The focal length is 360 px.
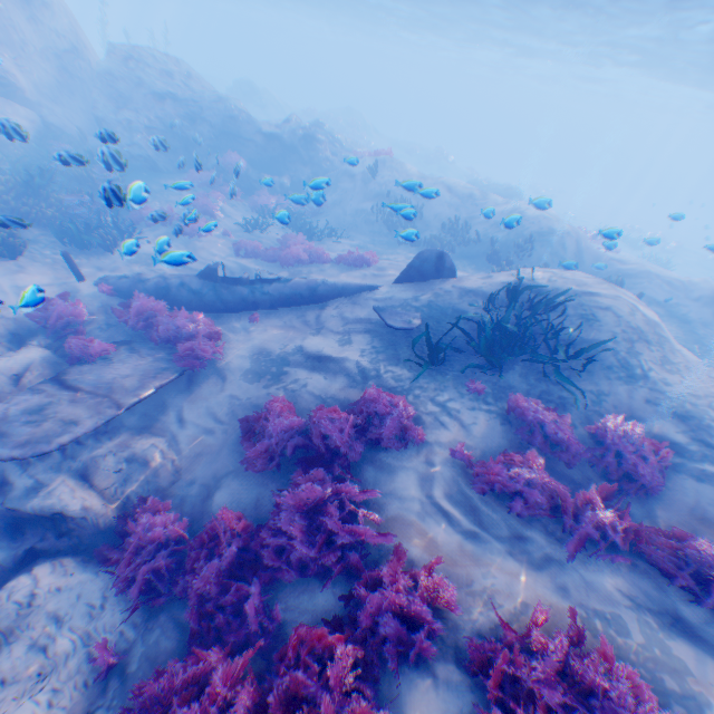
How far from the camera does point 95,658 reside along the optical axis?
4.51 m

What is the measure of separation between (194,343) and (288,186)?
48.2 ft

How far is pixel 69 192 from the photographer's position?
44.0ft

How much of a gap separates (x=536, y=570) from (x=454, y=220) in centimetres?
1615

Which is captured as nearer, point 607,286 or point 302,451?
point 302,451

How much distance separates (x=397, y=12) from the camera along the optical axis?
113ft

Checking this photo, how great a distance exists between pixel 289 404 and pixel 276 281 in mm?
4659

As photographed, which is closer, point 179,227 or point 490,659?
point 490,659

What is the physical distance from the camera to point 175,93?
1894cm

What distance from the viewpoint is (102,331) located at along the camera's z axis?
904 centimetres

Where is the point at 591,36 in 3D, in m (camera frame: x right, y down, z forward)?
(17.76, -24.26, 27.00)

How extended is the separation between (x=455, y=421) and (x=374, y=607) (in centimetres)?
345

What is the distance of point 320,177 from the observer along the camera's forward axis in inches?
338

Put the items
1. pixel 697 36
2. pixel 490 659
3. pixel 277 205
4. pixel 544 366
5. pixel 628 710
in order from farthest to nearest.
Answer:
pixel 697 36, pixel 277 205, pixel 544 366, pixel 490 659, pixel 628 710

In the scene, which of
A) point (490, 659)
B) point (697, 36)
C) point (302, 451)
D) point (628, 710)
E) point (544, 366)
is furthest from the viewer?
point (697, 36)

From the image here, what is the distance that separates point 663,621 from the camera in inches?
173

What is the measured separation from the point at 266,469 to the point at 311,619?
2543 millimetres

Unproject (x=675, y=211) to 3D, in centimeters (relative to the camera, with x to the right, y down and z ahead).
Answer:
(5900, -2697, 6612)

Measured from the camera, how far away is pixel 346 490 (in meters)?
5.46

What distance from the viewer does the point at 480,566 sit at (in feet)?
15.8

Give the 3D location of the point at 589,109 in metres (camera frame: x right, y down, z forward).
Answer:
(50.74, -53.90, 77.88)

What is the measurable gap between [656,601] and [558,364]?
168 inches

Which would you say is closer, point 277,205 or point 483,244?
point 483,244
